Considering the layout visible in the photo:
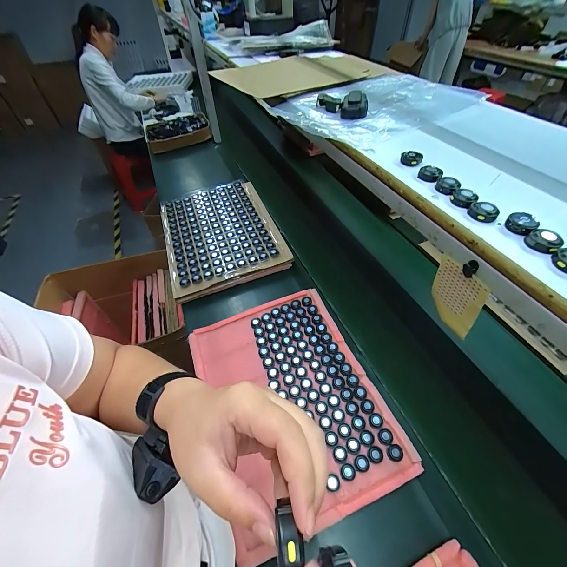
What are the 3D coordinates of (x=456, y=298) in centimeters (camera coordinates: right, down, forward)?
(23.7, 2.0, 37.0)

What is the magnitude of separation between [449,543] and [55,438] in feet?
1.99

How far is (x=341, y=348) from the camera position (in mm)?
687

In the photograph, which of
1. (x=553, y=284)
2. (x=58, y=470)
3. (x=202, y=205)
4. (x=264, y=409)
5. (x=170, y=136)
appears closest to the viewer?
(x=264, y=409)

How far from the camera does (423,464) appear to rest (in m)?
0.54

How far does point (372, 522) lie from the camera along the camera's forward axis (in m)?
0.49

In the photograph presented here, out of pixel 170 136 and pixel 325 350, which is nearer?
pixel 325 350

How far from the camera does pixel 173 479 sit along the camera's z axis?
0.721 feet

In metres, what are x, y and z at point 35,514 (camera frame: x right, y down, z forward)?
(-0.145, 0.135, 0.158)

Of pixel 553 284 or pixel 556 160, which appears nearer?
pixel 553 284

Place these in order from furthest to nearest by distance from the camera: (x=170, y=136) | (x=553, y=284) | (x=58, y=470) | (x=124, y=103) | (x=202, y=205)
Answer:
(x=124, y=103) → (x=170, y=136) → (x=202, y=205) → (x=553, y=284) → (x=58, y=470)

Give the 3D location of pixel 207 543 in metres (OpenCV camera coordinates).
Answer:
(-0.092, 0.315, 0.328)

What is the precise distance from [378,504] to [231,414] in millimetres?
527

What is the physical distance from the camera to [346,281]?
103.4cm

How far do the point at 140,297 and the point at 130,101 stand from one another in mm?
1808

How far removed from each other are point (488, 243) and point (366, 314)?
2.133ft

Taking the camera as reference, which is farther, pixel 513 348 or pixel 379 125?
pixel 513 348

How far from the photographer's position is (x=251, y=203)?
42.58 inches

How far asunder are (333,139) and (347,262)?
595 mm

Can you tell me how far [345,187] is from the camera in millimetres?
1451

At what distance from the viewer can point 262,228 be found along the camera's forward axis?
982mm

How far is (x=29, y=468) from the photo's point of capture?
168 mm
